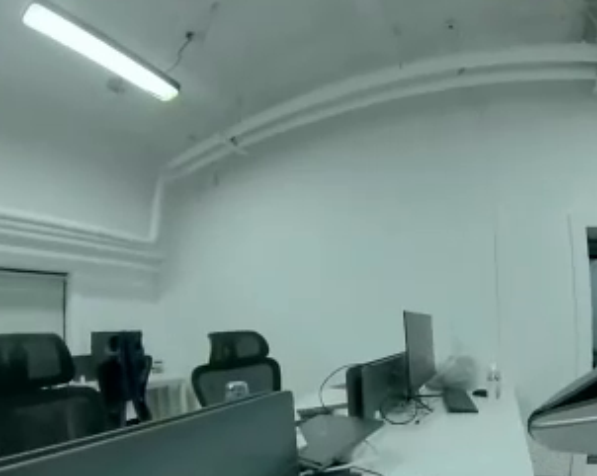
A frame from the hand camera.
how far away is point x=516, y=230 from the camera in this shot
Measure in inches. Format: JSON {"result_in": 64.9}
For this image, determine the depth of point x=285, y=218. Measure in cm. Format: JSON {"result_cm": 283.8}
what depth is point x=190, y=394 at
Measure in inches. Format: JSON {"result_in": 119.7}
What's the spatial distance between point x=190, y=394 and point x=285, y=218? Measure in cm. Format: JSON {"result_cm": 208.2}
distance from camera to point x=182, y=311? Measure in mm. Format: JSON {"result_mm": 3463}
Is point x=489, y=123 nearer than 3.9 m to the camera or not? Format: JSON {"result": true}
